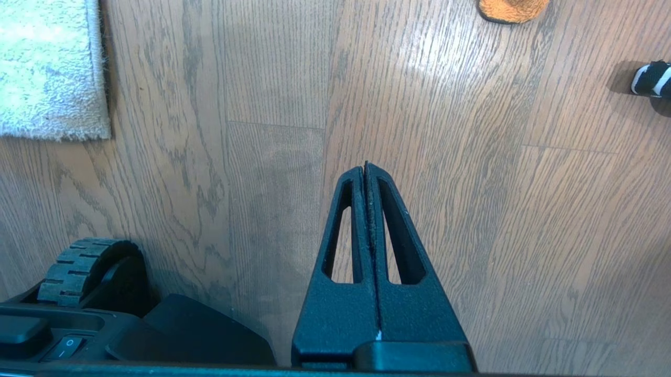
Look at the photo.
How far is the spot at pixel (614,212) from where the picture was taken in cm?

45.4 centimetres

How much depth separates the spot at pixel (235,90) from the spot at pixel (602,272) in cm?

7.4 centimetres

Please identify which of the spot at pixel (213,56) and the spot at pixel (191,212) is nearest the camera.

the spot at pixel (213,56)

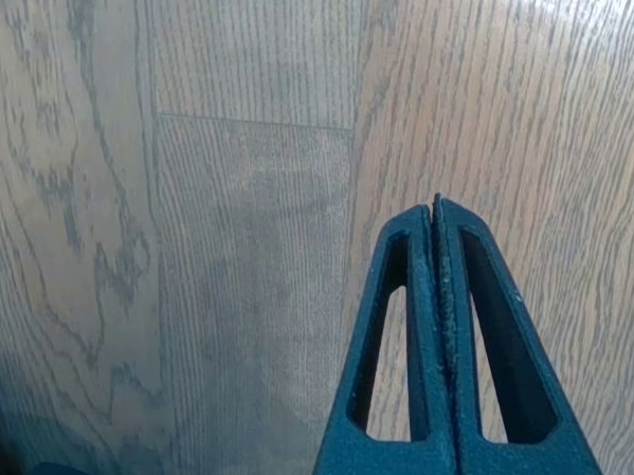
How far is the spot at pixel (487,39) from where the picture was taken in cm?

40.1 centimetres

